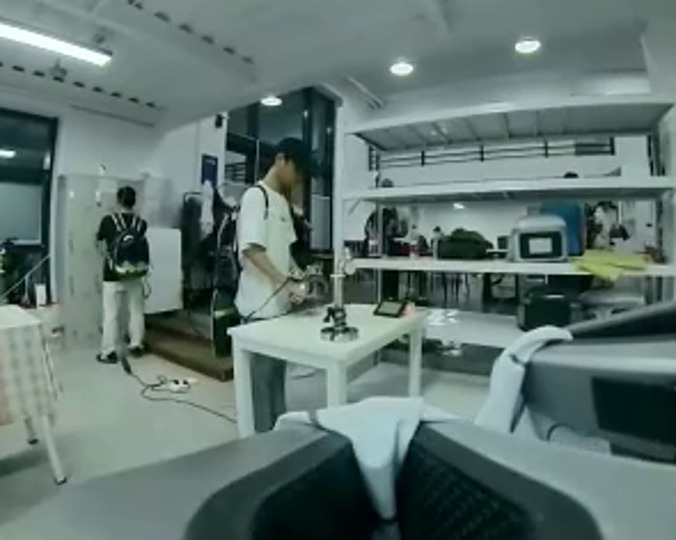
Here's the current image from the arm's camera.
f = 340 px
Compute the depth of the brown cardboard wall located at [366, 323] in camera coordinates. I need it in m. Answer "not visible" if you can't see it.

not visible

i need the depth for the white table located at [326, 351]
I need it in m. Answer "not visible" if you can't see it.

Approximately 1.17 m

